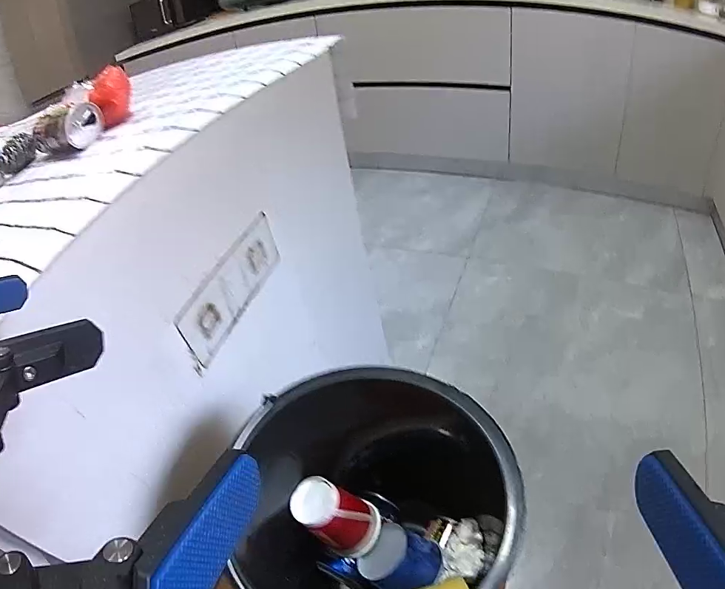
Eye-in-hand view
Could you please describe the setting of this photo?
It is an indoor room that looks like a kitchen, with pale cabinets and a grey tiled floor.

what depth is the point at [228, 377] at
about 21.1in

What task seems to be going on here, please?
Clearing rubbish into a bin

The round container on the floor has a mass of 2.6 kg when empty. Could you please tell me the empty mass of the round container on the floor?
2.6 kg

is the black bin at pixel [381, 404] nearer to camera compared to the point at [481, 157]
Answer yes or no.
yes

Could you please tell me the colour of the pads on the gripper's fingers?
Blue

